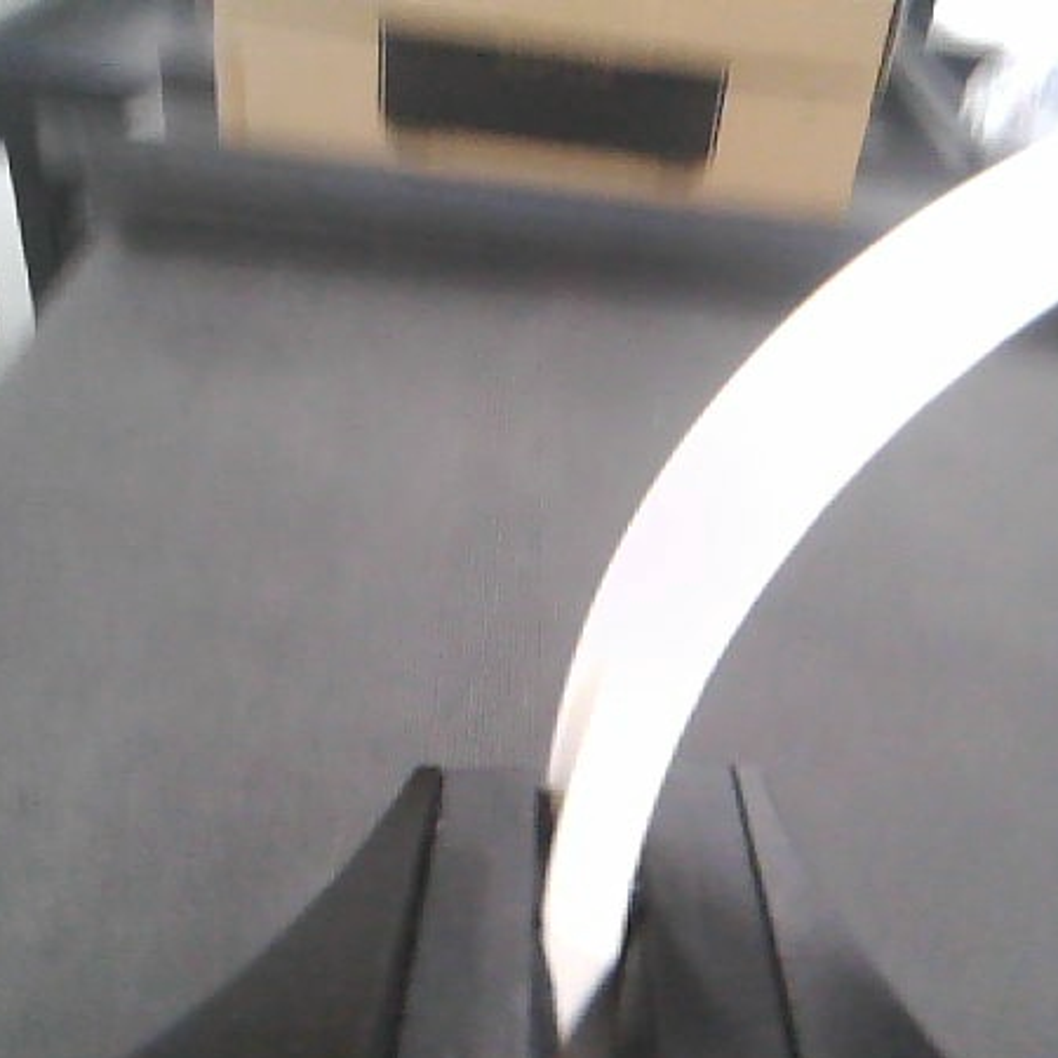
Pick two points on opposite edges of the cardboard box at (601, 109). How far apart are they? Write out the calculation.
Actual size ≈ 44.6 cm
Edges: (219, 109), (868, 109)
Size in the image = 868 - 219 = 649 px
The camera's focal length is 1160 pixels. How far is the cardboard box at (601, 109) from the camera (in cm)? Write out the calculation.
Depth = focal length · actual size / size in the image = 1160 · 44.6 / 649 = 79.7 cm
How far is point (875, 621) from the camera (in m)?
0.597
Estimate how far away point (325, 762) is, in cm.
48.2
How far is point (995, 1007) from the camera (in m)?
0.431
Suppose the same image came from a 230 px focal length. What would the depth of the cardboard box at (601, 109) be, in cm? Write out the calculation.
Depth = focal length · actual size / size in the image = 230 · 44.6 / 649 = 15.8 cm
